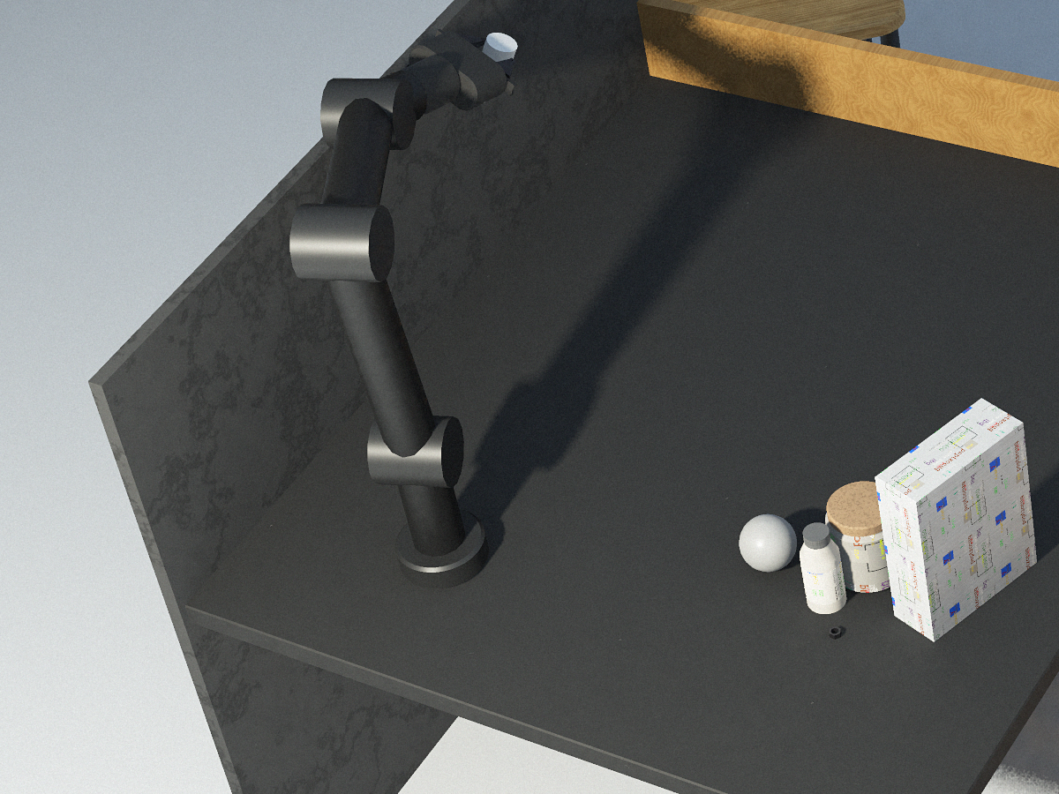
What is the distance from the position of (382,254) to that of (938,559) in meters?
0.70

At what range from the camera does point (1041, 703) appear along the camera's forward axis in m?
4.36

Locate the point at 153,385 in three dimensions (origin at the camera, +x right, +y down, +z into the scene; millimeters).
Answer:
(-431, -13, 3738)

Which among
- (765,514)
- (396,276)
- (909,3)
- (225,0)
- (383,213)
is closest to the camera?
(383,213)

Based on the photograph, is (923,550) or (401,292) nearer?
(923,550)

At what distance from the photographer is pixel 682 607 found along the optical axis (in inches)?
147.68

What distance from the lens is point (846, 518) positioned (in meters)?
3.66

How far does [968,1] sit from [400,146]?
202.6cm

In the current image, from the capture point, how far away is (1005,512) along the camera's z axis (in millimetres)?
3619

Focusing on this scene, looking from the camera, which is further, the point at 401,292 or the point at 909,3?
the point at 909,3

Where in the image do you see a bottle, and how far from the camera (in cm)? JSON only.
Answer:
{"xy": [822, 570], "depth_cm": 365.7}

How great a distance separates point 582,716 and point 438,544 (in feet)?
0.99

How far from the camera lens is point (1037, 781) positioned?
425.5 centimetres

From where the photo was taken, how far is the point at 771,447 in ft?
12.88

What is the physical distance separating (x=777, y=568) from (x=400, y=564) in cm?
45.2

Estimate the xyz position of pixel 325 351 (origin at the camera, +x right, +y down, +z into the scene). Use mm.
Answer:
(-252, -56, 4019)

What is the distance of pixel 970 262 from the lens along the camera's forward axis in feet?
13.52

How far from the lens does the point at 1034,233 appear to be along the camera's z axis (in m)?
4.14

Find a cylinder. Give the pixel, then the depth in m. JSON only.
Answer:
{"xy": [499, 47], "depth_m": 3.986}
